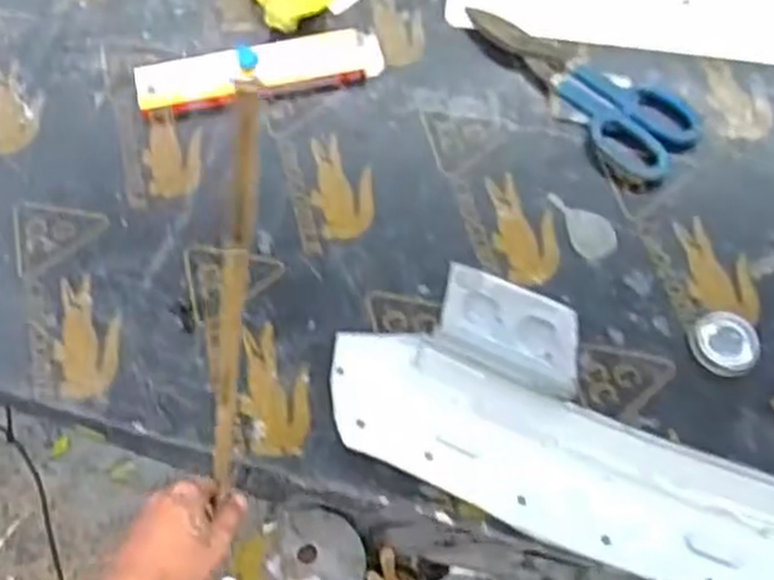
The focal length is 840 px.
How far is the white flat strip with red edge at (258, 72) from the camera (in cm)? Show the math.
Edges: (136, 94), (381, 49)
Physical size ≈ 24.4 cm
Size in the image = √((381 - 136)² + (94 - 49)²) = 249 px
Distance = focal length × physical size / size in the image = 840 × 24.4 / 249 = 82.3 cm
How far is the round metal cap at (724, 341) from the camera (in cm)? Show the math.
Edges: (689, 345), (761, 345)
Physical size ≈ 5.9 cm
Size in the image = 761 - 689 = 72 px
Distance = focal length × physical size / size in the image = 840 × 5.9 / 72 = 68.8 cm
